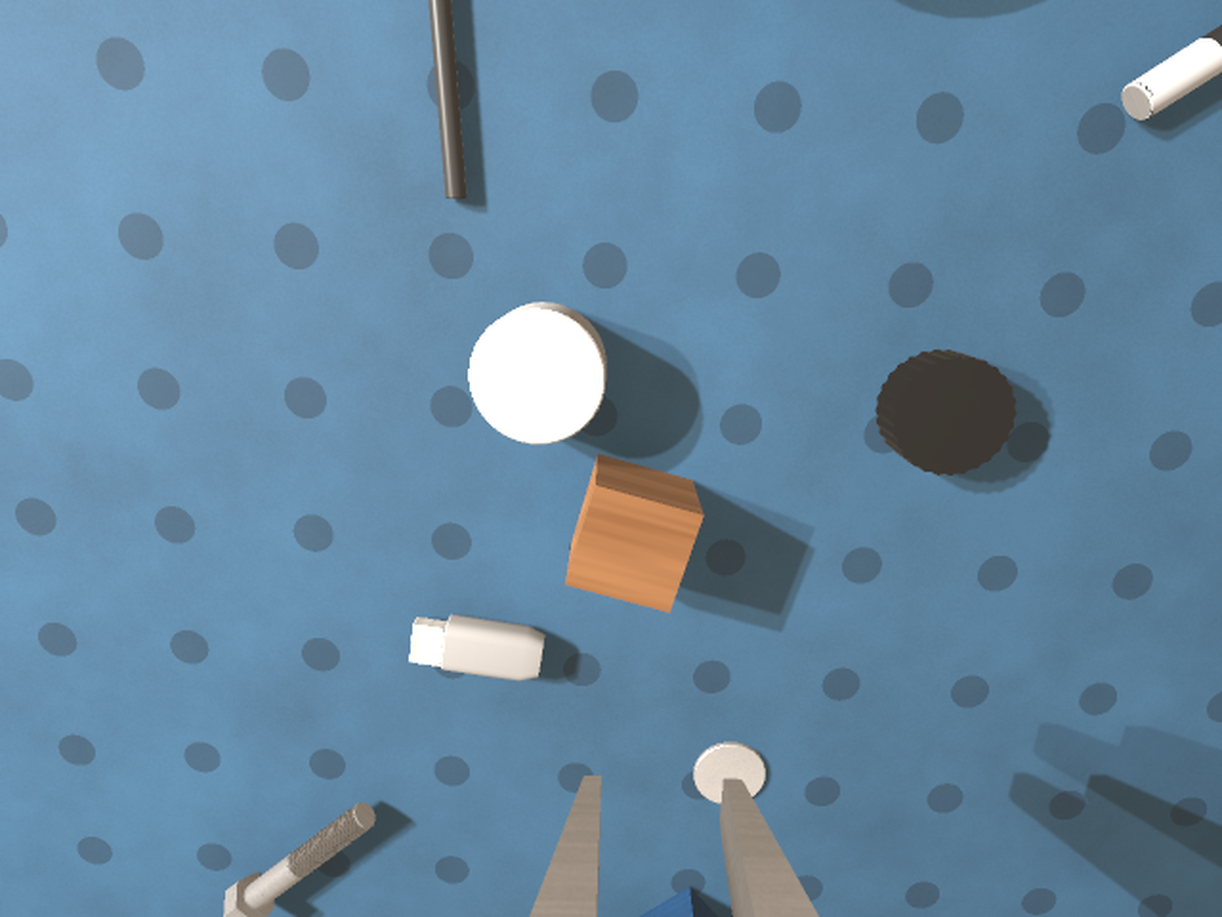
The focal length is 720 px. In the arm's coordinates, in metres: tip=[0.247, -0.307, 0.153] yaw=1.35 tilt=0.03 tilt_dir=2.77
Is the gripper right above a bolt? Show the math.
Bolt: pixel (296, 864)
Where the gripper would land: (645, 600)
Error right in the picture ≈ -0.120 m
Error up in the picture ≈ -0.117 m
Picture right, in the arm's axes = (cos(yaw), sin(yaw)) = (cos(1.35), sin(1.35)) = (0.219, 0.976)
Picture up, in the arm's axes = (-sin(yaw), cos(yaw)) = (-0.976, 0.219)
Move = error right × picture right + error up × picture up = -0.120 × (0.219, 0.976) + (-0.117) × (-0.976, 0.219) = (0.088, -0.143) m
New position = tip + move = (0.247, -0.307) + (0.088, -0.143) = (0.335, -0.450) m
Distance to move = √(0.088² + (-0.143)²) = 0.168 m
Lined up (within 0.02 m)? 0.168 ≥ 0.02, so no
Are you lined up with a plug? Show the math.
Plug: pixel (478, 646)
Where the gripper would land: (645, 600)
Error right in the picture ≈ -0.052 m
Error up in the picture ≈ -0.028 m
Picture right, in the arm's axes = (cos(yaw), sin(yaw)) = (cos(1.35), sin(1.35)) = (0.219, 0.976)
Picture up, in the arm's axes = (-sin(yaw), cos(yaw)) = (-0.976, 0.219)
Move = error right × picture right + error up × picture up = -0.052 × (0.219, 0.976) + (-0.028) × (-0.976, 0.219) = (0.016, -0.057) m
New position = tip + move = (0.247, -0.307) + (0.016, -0.057) = (0.263, -0.364) m
Distance to move = √(0.016² + (-0.057)²) = 0.059 m
Lined up (within 0.02 m)? 0.059 ≥ 0.02, so no
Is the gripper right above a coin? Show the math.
Coin: pixel (728, 765)
Where the gripper would land: (645, 600)
Error right in the picture ≈ 0.033 m
Error up in the picture ≈ -0.080 m
Picture right, in the arm's axes = (cos(yaw), sin(yaw)) = (cos(1.35), sin(1.35)) = (0.219, 0.976)
Picture up, in the arm's axes = (-sin(yaw), cos(yaw)) = (-0.976, 0.219)
Move = error right × picture right + error up × picture up = 0.033 × (0.219, 0.976) + (-0.080) × (-0.976, 0.219) = (0.085, 0.015) m
New position = tip + move = (0.247, -0.307) + (0.085, 0.015) = (0.332, -0.292) m
Distance to move = √(0.085² + 0.015²) = 0.086 m
Lined up (within 0.02 m)? 0.086 ≥ 0.02, so no
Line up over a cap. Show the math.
Cap: pixel (946, 411)
Where the gripper would land: (645, 600)
Error right in the picture ≈ 0.085 m
Error up in the picture ≈ 0.054 m
Picture right, in the arm's axes = (cos(yaw), sin(yaw)) = (cos(1.35), sin(1.35)) = (0.219, 0.976)
Picture up, in the arm's axes = (-sin(yaw), cos(yaw)) = (-0.976, 0.219)
Move = error right × picture right + error up × picture up = 0.085 × (0.219, 0.976) + 0.054 × (-0.976, 0.219) = (-0.034, 0.095) m
New position = tip + move = (0.247, -0.307) + (-0.034, 0.095) = (0.213, -0.212) m
Distance to move = √((-0.034)² + 0.095²) = 0.101 m
Lined up before moving (within 0.02 m)? 0.101 ≥ 0.02, so no
